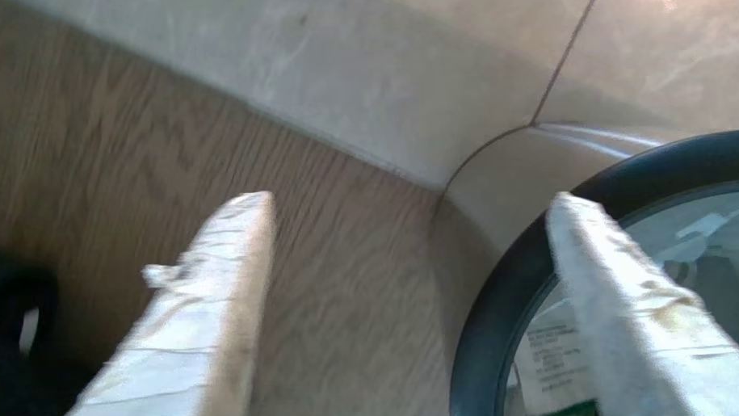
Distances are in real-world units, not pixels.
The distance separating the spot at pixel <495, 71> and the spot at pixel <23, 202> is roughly 0.533 m.
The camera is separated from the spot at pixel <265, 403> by 0.579 m.
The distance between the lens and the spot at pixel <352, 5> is 0.522 m.
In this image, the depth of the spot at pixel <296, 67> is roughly 0.532 m.
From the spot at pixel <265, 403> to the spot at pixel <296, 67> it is 0.370 m.
